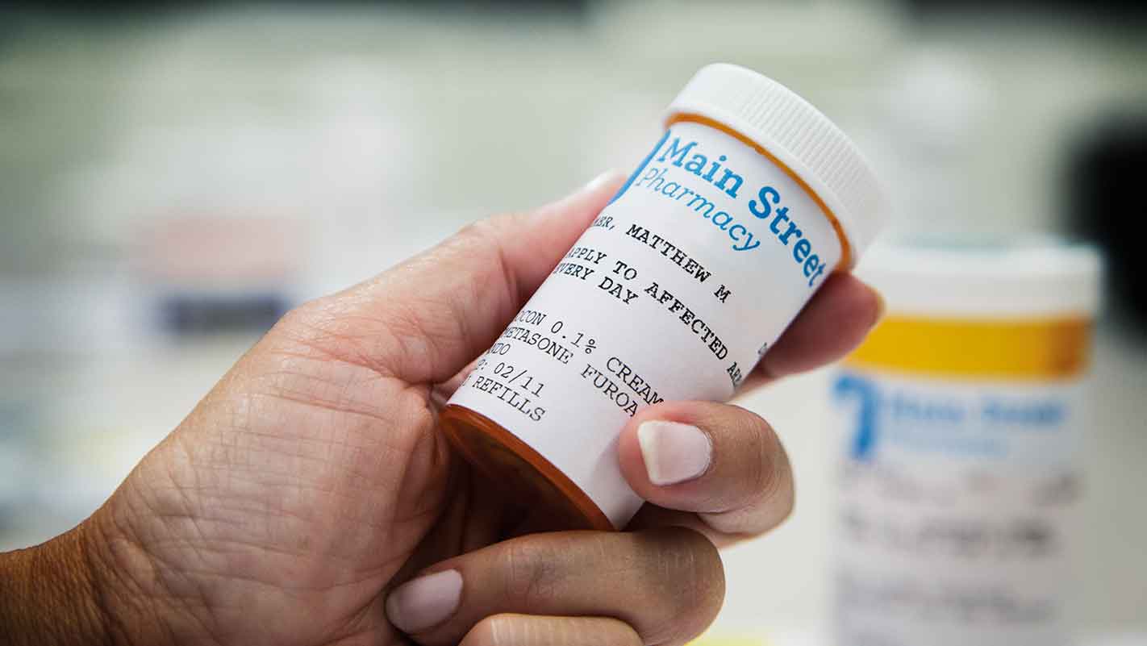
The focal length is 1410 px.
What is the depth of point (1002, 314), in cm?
23.8
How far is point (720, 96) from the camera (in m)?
0.20
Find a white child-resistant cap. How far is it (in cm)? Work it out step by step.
Location: (986, 277)
Opposite edges: (856, 272), (1101, 281)
Size in pixels = sqrt((1101 - 856)^2 + (281 - 272)^2) = 245 px
True size: about 4.2 cm
Distance = focal length * true size / size in pixels = 1410 * 4.2 / 245 = 24.2 cm
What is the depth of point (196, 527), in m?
0.20
